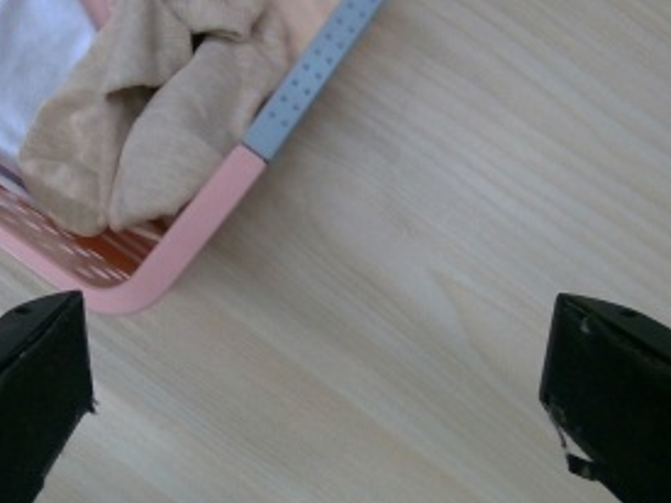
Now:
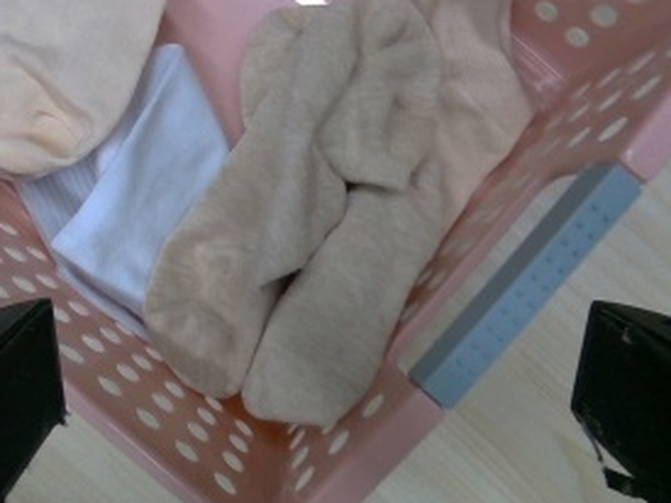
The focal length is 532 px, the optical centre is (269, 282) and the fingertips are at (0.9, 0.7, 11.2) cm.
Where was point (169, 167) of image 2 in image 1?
[38, 44]
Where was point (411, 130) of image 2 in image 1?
out of view
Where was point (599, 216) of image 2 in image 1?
out of view
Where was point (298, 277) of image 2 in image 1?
[150, 101]
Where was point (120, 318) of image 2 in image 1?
[5, 184]
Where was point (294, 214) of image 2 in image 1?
[135, 38]
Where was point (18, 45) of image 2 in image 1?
out of view
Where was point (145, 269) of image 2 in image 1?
[20, 132]
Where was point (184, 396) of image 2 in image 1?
[60, 235]
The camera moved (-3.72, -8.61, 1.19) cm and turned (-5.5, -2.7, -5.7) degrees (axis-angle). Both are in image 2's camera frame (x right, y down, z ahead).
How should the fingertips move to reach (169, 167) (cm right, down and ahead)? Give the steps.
Same point in image 1: (38, 44)
Lens distortion: small
Without the rotation = (38, 44) rotated by (5.5, 2.7, 5.7) degrees = (84, -37)
Parallax in y = -37 - 167 = -204 px
Pixels from centre = -37 - 282 = -319 px
Depth = (focal length * move down - pixels from centre * move ahead) / parallax = (532 * (-8.61) - (-319) * 1.19) / (-204) = (-4580.52 - (-379.61)) / (-204) = -4200.91 / (-204) = 20.6 cm
Right of the camera = (x - centre x) * depth / focal length = (169 - 269) * 20.6 / 532 = -3.9 cm
Down from the camera = (y - centre y) * depth / focal length = (167 - 282) * 20.6 / 532 = -4.5 cm
Offset = (right, down, depth) - fingertips = (-3.9, -4.5, 20.6) - (0.9, 0.7, 11.2) = (-4.8, -5.2, 9.4) cm
Would closing now pinch that exact spot? no
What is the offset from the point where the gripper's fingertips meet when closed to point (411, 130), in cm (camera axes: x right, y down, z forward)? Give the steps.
Same point in image 1: out of view, so can't triangulate
Depth: about 19.3 cm
Right of the camera = (x - centre x) * depth / focal length = (411 - 269) * 19.3 / 532 = 5.2 cm
Down from the camera = (y - centre y) * depth / focal length = (130 - 282) * 19.3 / 532 = -5.5 cm
Offset = (right, down, depth) - fingertips = (5.2, -5.5, 19.3) - (0.9, 0.7, 11.2) = (4.3, -6.2, 8.1) cm
Would closing now pinch that exact spot? no
